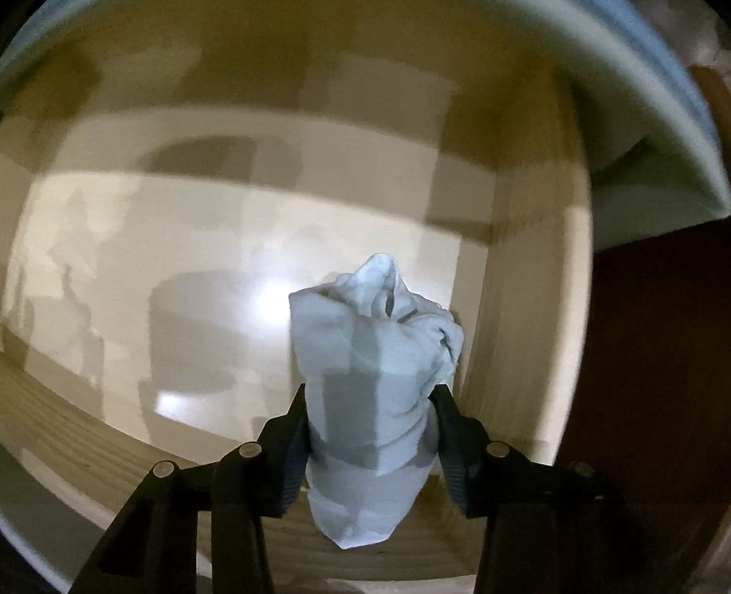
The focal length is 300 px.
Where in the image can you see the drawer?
[523,285]

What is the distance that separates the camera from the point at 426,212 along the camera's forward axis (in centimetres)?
17.5

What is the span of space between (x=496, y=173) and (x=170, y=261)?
21.8cm

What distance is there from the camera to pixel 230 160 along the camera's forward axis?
0.162 m

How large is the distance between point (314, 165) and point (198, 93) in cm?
11.9

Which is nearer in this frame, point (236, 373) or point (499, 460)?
point (499, 460)

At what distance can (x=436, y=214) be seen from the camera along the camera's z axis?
0.176m

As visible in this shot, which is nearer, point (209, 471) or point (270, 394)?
point (209, 471)

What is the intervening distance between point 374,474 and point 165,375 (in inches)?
5.29

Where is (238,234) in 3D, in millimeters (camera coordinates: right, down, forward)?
(-72, -36, 159)

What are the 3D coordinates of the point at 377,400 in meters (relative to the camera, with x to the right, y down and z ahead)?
(0.003, 0.031, 0.087)

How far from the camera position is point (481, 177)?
0.603ft

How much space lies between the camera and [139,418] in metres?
0.140

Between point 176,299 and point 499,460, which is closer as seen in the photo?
point 499,460

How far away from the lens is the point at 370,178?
172 millimetres

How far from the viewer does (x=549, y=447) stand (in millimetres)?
102

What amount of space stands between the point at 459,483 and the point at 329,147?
0.595ft

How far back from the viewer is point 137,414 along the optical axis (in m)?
0.140
